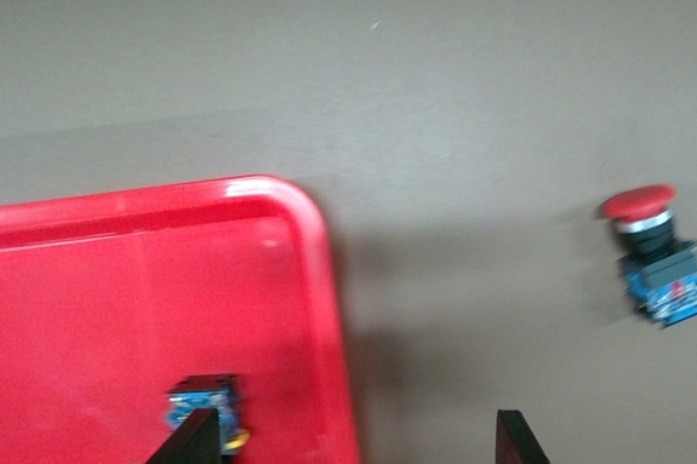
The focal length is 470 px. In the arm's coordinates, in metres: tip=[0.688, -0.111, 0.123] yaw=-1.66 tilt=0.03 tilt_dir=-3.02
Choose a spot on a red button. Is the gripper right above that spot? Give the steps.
Red button: pixel (640, 204)
Going straight down, the gripper lands at: (371, 317)
Gap right in the picture: about 0.152 m
Gap up in the picture: about 0.069 m
Picture right, in the arm's axes = (cos(yaw), sin(yaw)) = (cos(-1.66), sin(-1.66)) = (-0.089, -0.996)
Picture up, in the arm's axes = (-sin(yaw), cos(yaw)) = (0.996, -0.089)
Move = gap right * picture right + gap up * picture up = 0.152 * (-0.089, -0.996) + 0.069 * (0.996, -0.089) = (0.055, -0.158) m
Goal = tip + move = (0.688, -0.111) + (0.055, -0.158) = (0.743, -0.269) m
Distance to move = sqrt(0.055^2 + (-0.158)^2) = 0.167 m
Lined up (within 0.02 m)? 0.167 >= 0.02, so no
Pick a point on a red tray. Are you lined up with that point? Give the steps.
Red tray: pixel (133, 291)
Going straight down, the gripper lands at: (371, 317)
Gap right in the picture: about -0.145 m
Gap up in the picture: about 0.021 m
Picture right, in the arm's axes = (cos(yaw), sin(yaw)) = (cos(-1.66), sin(-1.66)) = (-0.089, -0.996)
Picture up, in the arm's axes = (-sin(yaw), cos(yaw)) = (0.996, -0.089)
Move = gap right * picture right + gap up * picture up = -0.145 * (-0.089, -0.996) + 0.021 * (0.996, -0.089) = (0.034, 0.143) m
Goal = tip + move = (0.688, -0.111) + (0.034, 0.143) = (0.722, 0.032) m
Distance to move = sqrt(0.034^2 + 0.143^2) = 0.147 m
Lined up (within 0.02 m)? 0.147 >= 0.02, so no
